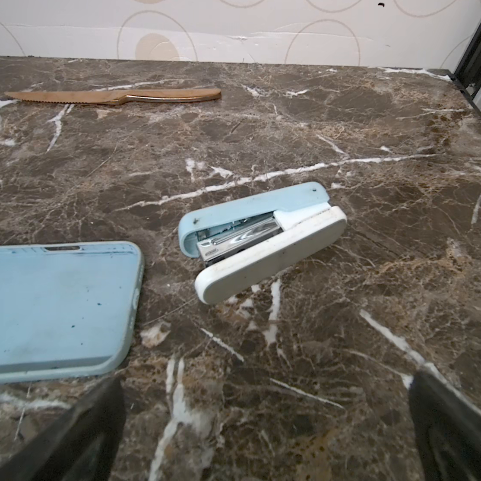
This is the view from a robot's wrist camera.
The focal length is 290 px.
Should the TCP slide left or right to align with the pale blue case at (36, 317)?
Left.
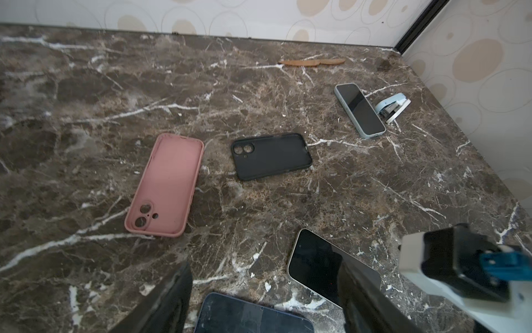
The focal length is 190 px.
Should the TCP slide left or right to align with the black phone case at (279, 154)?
Right.
